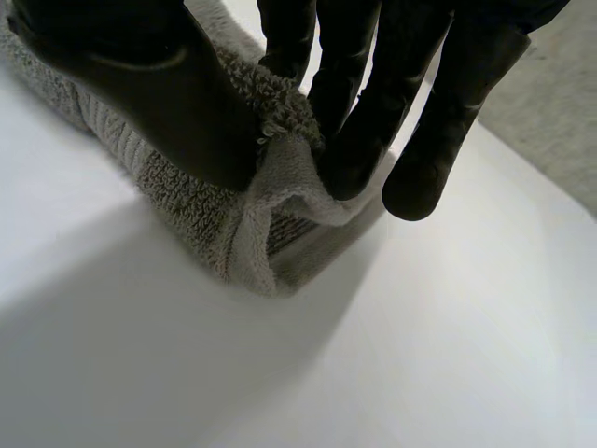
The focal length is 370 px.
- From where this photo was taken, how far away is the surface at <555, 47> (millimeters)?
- about 479 mm
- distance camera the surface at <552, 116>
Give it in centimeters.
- about 51.1 cm
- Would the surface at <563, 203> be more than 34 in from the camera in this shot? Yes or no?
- no
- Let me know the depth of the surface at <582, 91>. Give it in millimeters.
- about 485 mm
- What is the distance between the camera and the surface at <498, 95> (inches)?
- about 20.9 in
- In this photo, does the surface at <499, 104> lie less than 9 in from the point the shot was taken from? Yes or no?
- no
